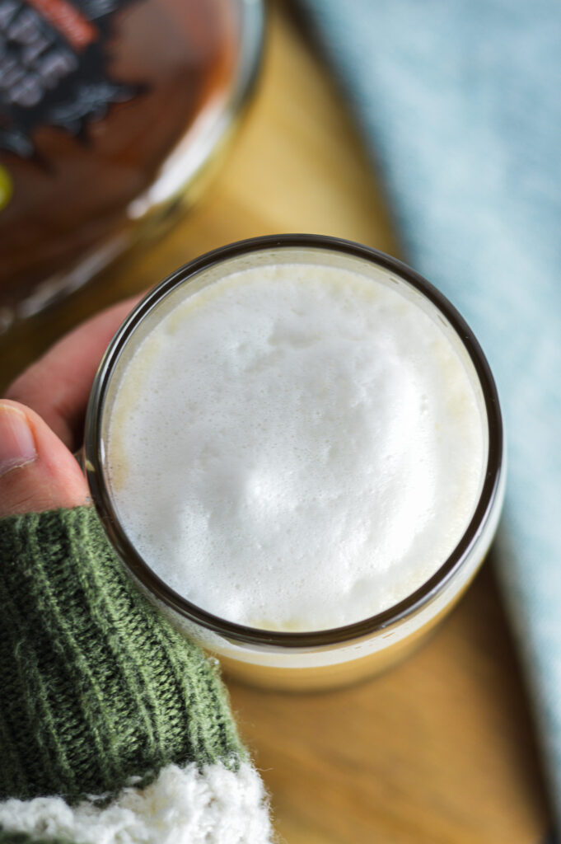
As far as I can tell, the clear drinking glass at column 357, row 636 is 9 inches from the camera.
The camera's distance to the glass rim comes out to 9 inches.
As the crow flies, the clear drinking glass at column 357, row 636 to point column 240, row 529 is 1 inch.
